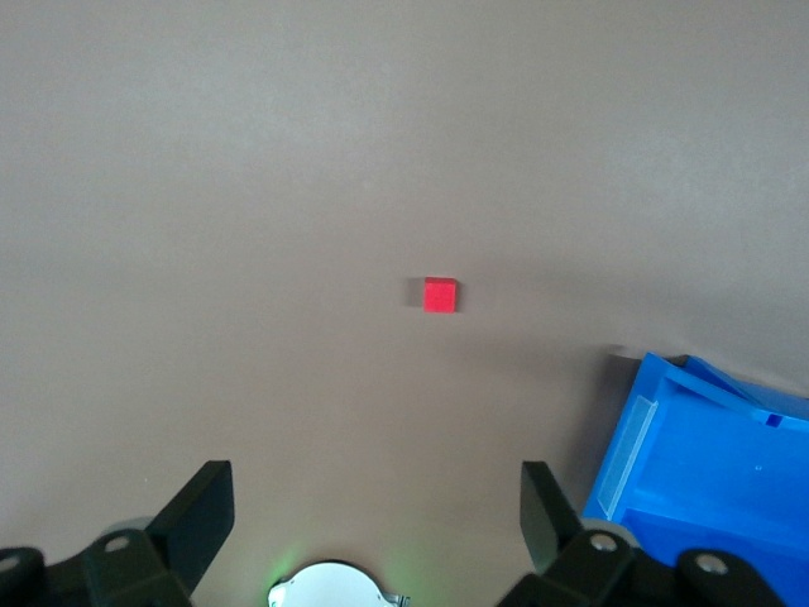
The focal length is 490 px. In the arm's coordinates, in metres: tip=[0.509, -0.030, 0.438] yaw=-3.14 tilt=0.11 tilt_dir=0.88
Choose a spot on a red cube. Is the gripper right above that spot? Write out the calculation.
Red cube: pixel (439, 290)
Spot straight below the gripper: (425, 300)
Offset right in the picture ≈ 0.016 m
Offset up in the picture ≈ 0.013 m
Picture right, in the arm's axes = (cos(yaw), sin(yaw)) = (cos(-3.14), sin(-3.14)) = (-1.000, -0.002)
Picture up, in the arm's axes = (-sin(yaw), cos(yaw)) = (0.002, -1.000)
Move = offset right * picture right + offset up * picture up = 0.016 * (-1.000, -0.002) + 0.013 * (0.002, -1.000) = (-0.016, -0.013) m
Goal = tip + move = (0.509, -0.030) + (-0.016, -0.013) = (0.493, -0.043) m
Length of the move = sqrt((-0.016)^2 + (-0.013)^2) = 0.021 m
Lined up (within 0.02 m)? 0.021 >= 0.02, so no
